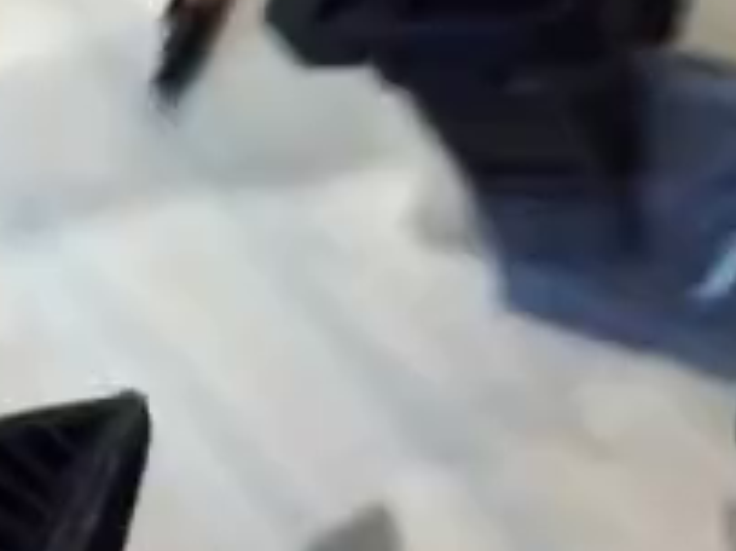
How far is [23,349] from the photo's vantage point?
1.378 feet

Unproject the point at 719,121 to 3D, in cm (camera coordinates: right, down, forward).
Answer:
(8.2, -3.6, 30.6)

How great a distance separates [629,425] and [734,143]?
4.37 inches

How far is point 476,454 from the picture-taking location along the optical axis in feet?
1.294

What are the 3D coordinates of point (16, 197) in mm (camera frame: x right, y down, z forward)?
(-112, -25, 429)

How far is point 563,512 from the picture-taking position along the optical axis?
1.273ft

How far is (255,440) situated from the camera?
40.5cm

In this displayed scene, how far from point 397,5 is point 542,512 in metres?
0.195

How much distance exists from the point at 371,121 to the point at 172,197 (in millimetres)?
67

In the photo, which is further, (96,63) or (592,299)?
(96,63)

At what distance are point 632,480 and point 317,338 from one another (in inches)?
4.09

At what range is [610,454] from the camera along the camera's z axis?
0.388 meters

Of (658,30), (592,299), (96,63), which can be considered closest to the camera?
(658,30)

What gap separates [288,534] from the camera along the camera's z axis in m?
0.399

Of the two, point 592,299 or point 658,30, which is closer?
point 658,30

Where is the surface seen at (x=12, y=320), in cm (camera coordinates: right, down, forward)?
(-11.1, 1.4, 42.2)

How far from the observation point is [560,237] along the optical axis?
0.356 meters

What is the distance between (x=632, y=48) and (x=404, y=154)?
0.128m

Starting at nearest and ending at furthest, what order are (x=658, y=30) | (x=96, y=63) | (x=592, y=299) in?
(x=658, y=30)
(x=592, y=299)
(x=96, y=63)

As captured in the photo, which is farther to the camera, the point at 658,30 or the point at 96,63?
the point at 96,63

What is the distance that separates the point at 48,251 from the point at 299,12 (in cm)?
19.5

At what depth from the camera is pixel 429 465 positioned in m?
0.396

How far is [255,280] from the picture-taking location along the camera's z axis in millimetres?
413
